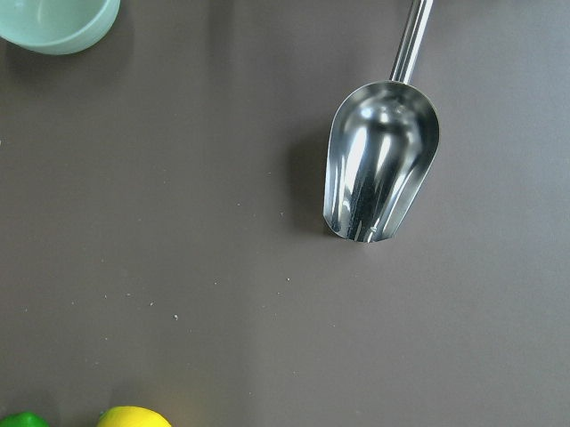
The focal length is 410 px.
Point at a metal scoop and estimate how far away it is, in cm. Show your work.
Pixel: (385, 132)
Edges: (335, 115), (438, 125)
Apparent size = sqrt((438 - 335)**2 + (125 - 115)**2) = 103 px
True size ~ 9.1 cm
Distance from the camera = focal length * true size / apparent size = 410 * 9.1 / 103 = 36.2 cm
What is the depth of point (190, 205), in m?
0.41
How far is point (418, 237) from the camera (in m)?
0.39
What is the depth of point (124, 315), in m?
0.40
